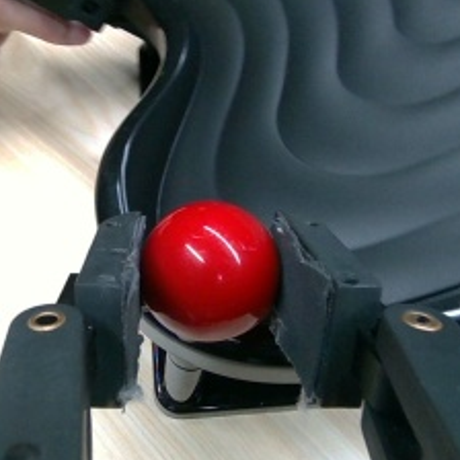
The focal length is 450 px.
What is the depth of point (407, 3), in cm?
18.5
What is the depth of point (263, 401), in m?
0.186
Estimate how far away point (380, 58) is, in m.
0.177
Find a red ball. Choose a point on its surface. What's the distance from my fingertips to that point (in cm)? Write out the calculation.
Where the fingertips would meet: at (204, 247), depth ≈ 11.2 cm
Red ball: at (210, 257), depth ≈ 9.1 cm
Forward = object depth - fingertip depth = 9.1 - 11.2 = -2.1 cm
Right of the fingertips ≈ 0.0 cm
Down from the fingertips ≈ 0.1 cm
Distance = √(forward² + right² + down²) = √((-2.1)² + 0.0² + 0.1²) = 2.1 cm
